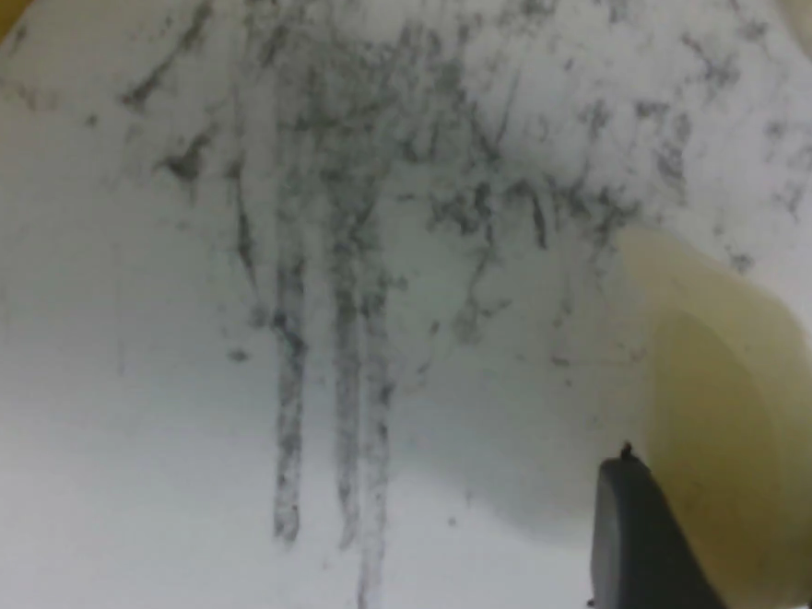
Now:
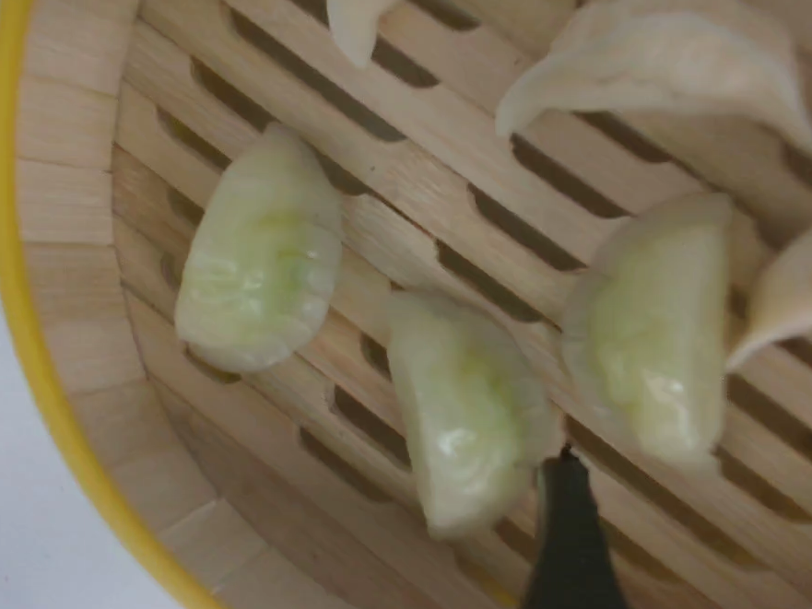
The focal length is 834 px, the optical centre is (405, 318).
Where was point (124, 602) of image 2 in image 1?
out of view
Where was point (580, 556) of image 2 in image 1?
on the gripper
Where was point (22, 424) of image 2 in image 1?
out of view
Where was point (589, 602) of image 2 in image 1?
on the gripper
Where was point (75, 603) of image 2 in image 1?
out of view
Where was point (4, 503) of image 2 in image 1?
out of view
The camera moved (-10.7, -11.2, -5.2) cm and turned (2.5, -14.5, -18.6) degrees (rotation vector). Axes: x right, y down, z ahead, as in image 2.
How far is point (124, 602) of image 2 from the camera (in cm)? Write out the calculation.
Match in image 1: out of view, so can't triangulate
Estimated depth ≈ 25.5 cm
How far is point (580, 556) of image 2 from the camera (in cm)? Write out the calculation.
Match in image 1: it moves with the camera, so can't triangulate
Estimated depth ≈ 9.0 cm
